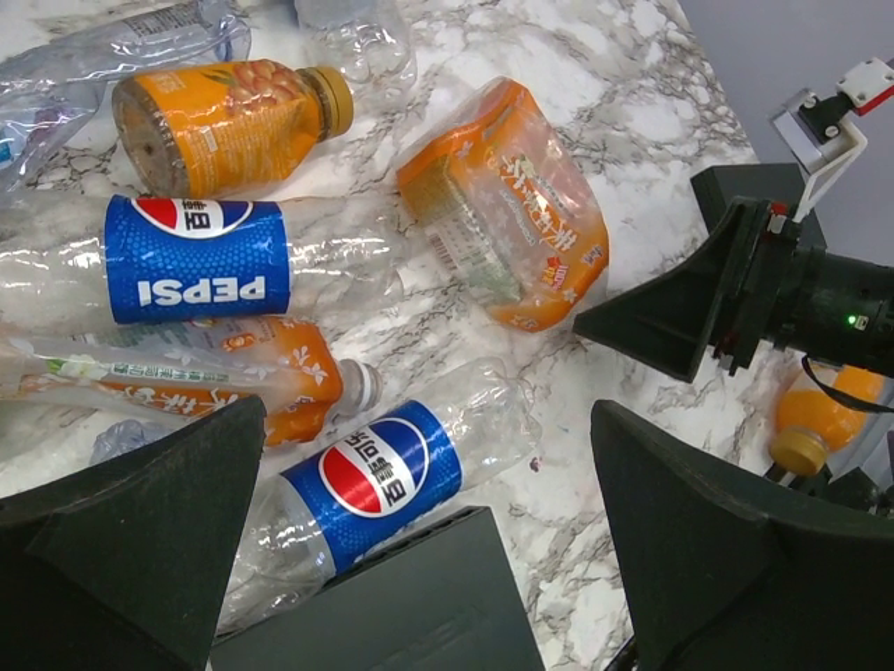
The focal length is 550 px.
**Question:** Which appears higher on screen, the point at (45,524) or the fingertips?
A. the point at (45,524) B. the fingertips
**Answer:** B.

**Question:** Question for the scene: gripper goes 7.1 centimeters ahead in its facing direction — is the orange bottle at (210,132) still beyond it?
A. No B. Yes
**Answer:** B.

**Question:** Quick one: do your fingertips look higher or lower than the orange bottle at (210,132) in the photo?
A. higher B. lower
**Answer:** B.

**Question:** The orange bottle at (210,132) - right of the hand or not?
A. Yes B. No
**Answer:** B.

